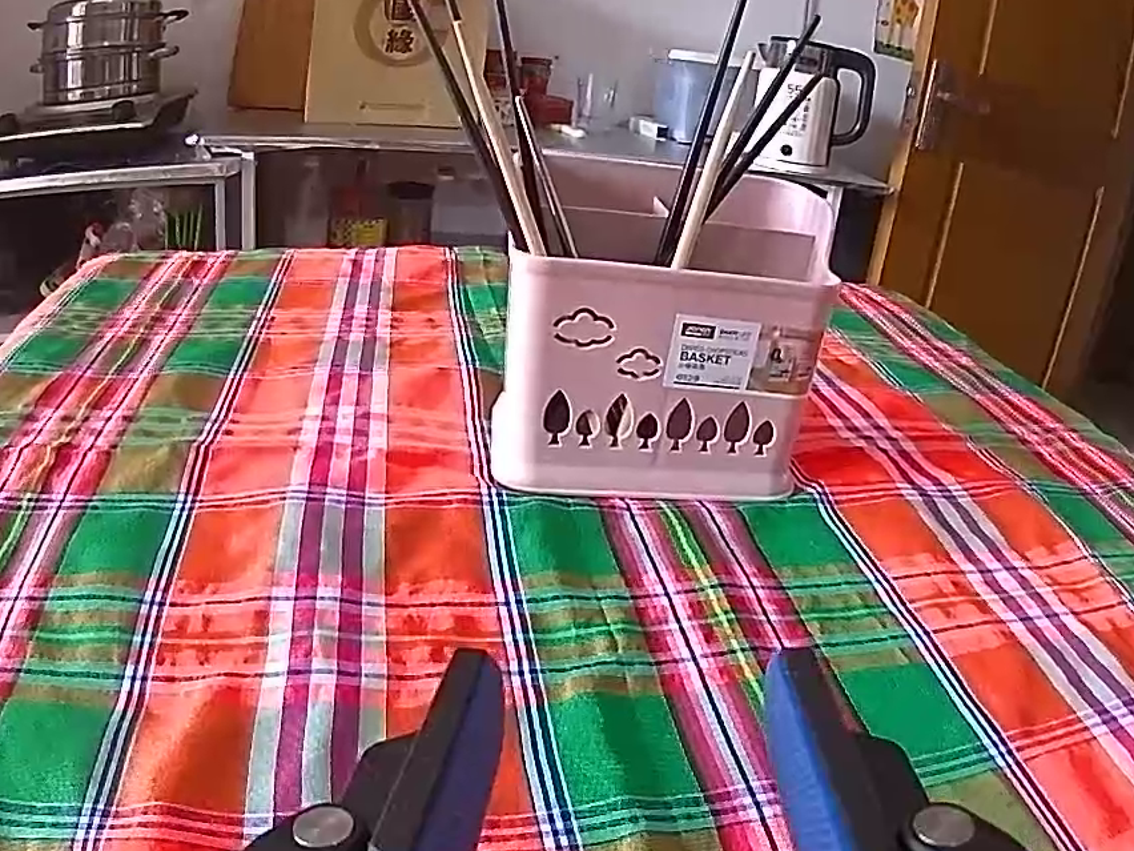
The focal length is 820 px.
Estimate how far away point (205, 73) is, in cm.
135.6
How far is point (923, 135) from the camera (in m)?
1.392
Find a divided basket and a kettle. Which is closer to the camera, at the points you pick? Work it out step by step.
Divided basket: at (638, 376), depth ≈ 35.9 cm
Kettle: at (816, 129), depth ≈ 132.2 cm
Depths: 35.9 < 132.2
Closer: divided basket
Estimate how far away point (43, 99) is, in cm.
103.2
